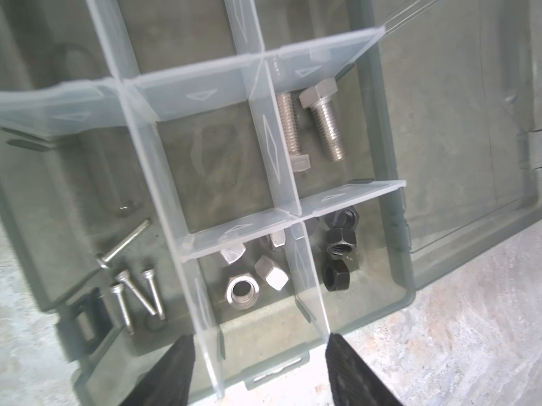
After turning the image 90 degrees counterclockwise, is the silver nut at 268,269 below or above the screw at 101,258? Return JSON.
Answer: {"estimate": "above"}
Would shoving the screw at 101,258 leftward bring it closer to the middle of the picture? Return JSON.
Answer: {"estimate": "no"}
